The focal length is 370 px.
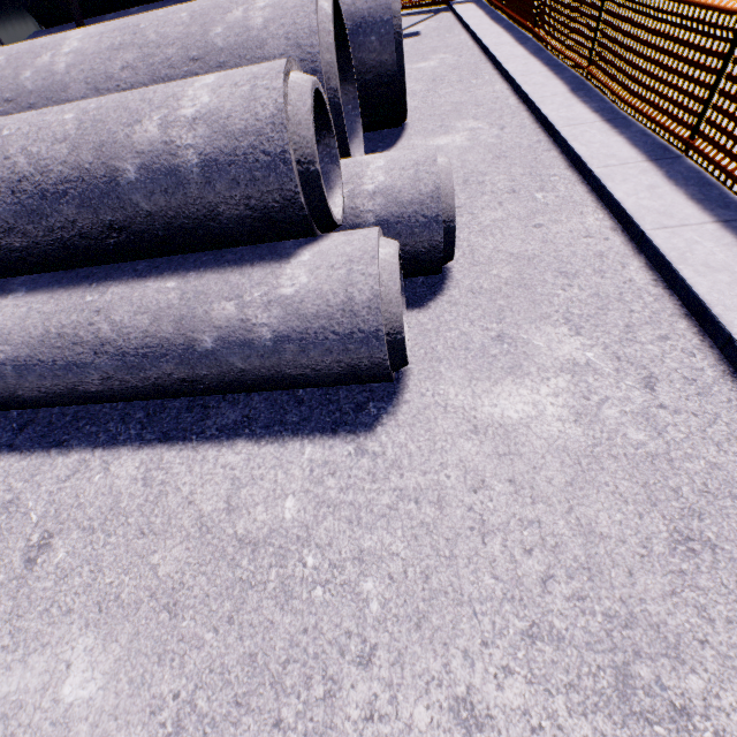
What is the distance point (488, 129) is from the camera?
544cm

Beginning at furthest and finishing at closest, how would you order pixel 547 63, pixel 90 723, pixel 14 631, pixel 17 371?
pixel 547 63 > pixel 17 371 > pixel 14 631 > pixel 90 723

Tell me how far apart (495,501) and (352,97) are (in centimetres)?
525

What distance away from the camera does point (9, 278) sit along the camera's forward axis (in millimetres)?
2701

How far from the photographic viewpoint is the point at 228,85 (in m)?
2.00

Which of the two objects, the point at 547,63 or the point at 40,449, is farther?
the point at 547,63

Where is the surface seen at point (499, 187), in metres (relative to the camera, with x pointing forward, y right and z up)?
(4.30, 1.53, 2.12)

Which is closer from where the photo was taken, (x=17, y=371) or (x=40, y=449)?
(x=17, y=371)

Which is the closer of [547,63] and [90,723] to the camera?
[90,723]

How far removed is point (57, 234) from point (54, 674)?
2466 millimetres

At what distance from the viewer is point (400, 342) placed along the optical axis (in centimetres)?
227

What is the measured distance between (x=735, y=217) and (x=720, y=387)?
5.94ft

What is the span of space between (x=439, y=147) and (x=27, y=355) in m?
5.33

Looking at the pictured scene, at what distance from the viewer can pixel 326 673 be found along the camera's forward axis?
1695mm

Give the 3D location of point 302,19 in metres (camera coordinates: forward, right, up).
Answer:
(3.21, -0.58, 3.04)

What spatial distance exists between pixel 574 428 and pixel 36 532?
3.49 meters

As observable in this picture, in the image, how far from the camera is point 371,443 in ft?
7.93

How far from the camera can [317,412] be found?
2.65 metres

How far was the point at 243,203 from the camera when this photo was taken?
7.01ft

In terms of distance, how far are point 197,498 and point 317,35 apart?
3.88m

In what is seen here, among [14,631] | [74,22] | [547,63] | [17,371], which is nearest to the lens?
[14,631]

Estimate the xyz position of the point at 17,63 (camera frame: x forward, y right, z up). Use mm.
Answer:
(3656, -3479, 3022)

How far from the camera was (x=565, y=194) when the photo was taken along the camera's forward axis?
3979mm
